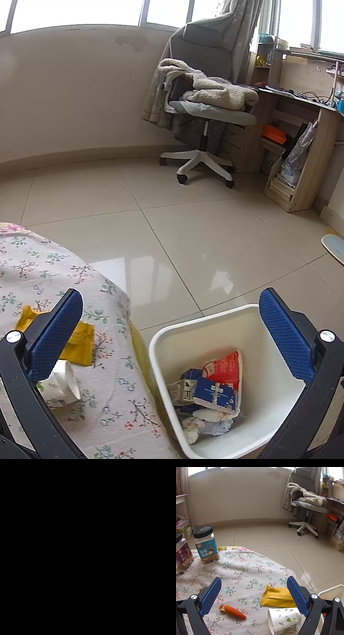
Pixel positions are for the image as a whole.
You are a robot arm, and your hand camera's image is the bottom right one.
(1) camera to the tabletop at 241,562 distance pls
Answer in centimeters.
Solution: 39.9cm
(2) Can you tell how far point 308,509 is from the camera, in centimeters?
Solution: 121.0cm
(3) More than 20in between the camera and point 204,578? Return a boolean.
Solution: False
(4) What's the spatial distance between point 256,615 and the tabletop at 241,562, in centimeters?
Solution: 24.0cm
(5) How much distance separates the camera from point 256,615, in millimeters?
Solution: 219mm
